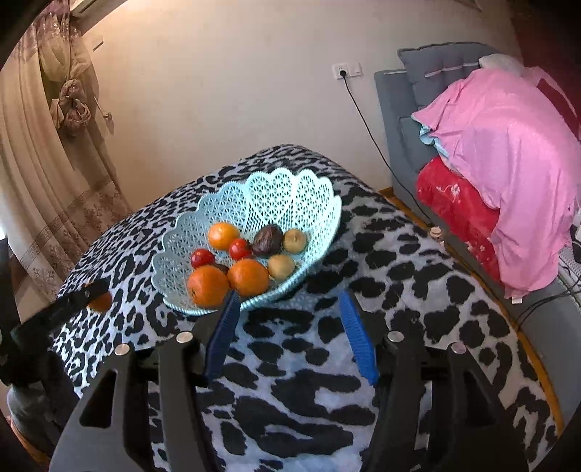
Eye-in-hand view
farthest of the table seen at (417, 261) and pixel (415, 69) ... pixel (415, 69)
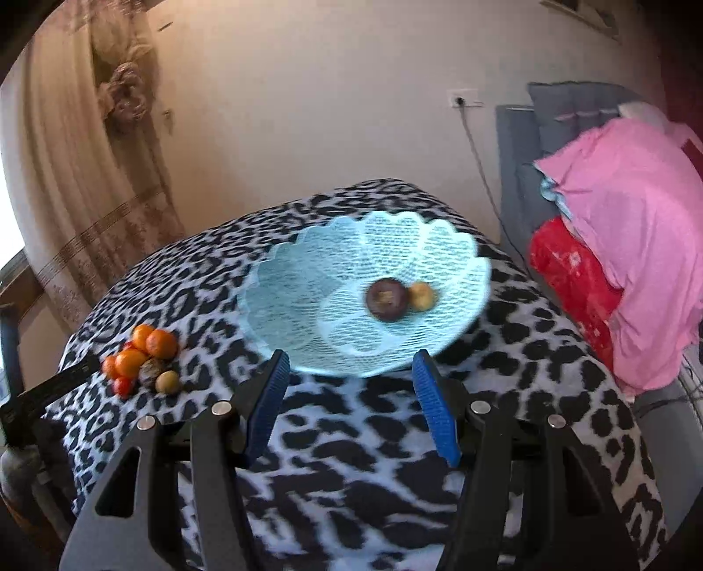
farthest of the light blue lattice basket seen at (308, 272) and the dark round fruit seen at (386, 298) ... the light blue lattice basket
